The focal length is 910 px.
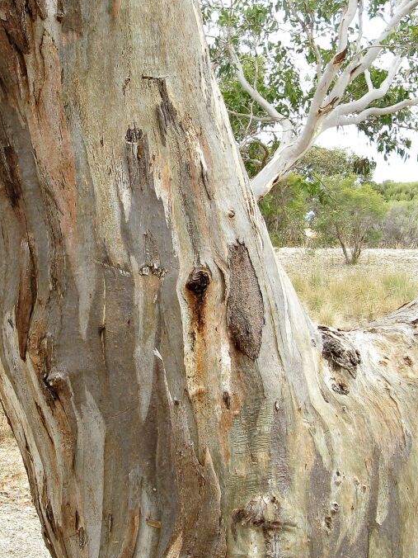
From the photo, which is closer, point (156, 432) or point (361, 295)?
point (156, 432)

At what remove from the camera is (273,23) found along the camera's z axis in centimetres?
1088

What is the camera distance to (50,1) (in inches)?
51.1

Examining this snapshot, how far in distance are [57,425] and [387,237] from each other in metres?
21.1

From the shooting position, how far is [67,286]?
4.41 feet

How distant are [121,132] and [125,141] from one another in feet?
0.05

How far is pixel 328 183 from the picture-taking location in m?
18.1

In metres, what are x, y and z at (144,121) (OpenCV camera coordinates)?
(-0.10, -0.23, 1.35)

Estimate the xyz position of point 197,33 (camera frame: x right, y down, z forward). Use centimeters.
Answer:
(-2, -39, 146)

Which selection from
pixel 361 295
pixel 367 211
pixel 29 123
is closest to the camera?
pixel 29 123

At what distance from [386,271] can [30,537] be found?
9.91 m

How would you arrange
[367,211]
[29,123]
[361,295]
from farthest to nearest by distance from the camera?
[367,211], [361,295], [29,123]

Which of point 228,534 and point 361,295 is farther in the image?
point 361,295

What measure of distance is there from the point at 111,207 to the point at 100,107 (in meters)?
0.15

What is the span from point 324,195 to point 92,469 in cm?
1269

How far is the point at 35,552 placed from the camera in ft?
12.8

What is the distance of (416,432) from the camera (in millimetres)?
1559

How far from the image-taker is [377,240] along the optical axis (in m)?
18.3

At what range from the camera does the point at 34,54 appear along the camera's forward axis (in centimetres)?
130

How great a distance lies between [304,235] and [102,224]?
1643 cm

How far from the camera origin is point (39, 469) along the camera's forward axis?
1477 millimetres

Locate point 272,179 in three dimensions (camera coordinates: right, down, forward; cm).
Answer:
(63, -99, 912)
